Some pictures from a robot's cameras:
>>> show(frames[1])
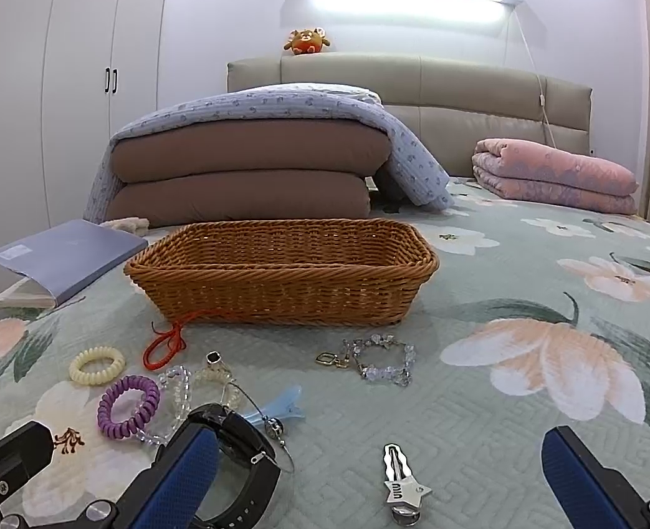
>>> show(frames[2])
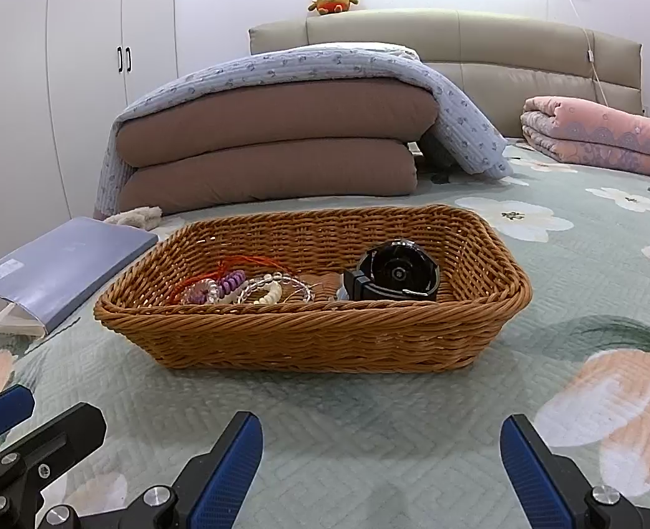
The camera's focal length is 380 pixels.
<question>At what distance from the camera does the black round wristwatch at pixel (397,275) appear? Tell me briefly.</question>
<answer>It's about 28.1 cm away.</answer>
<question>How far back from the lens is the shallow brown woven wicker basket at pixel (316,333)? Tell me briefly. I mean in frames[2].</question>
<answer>That's 20.9 cm.</answer>
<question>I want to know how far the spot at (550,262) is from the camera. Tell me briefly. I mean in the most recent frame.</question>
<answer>I'd estimate 36.4 cm.</answer>
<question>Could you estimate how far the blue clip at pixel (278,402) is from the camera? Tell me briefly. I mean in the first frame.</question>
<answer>22.6 cm from the camera.</answer>
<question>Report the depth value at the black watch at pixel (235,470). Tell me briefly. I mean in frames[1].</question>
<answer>Depth: 18.6 cm.</answer>
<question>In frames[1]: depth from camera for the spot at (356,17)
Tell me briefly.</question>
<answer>About 178.2 cm.</answer>
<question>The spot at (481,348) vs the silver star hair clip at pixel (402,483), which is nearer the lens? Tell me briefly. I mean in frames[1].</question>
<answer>That would be the silver star hair clip at pixel (402,483).</answer>
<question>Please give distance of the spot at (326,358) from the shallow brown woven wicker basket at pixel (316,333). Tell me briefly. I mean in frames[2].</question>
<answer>~3.0 cm</answer>
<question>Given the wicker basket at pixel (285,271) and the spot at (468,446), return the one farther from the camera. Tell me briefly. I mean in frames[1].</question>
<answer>Farther: the wicker basket at pixel (285,271)</answer>
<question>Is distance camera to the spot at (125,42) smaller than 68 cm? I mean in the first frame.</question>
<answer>No.</answer>
